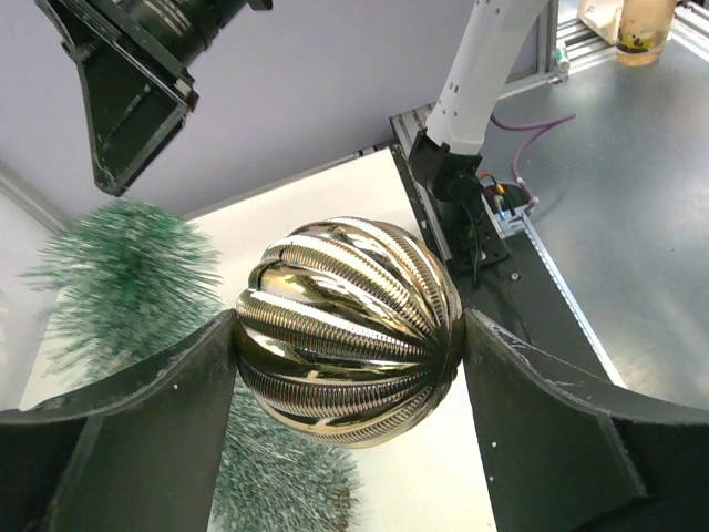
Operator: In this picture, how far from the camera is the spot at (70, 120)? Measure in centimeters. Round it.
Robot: 76
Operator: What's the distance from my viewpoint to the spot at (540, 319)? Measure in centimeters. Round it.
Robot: 52
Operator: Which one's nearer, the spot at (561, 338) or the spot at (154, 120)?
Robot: spot at (154, 120)
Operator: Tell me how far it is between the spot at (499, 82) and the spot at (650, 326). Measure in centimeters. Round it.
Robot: 32
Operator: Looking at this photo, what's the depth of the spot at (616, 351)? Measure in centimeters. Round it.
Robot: 47
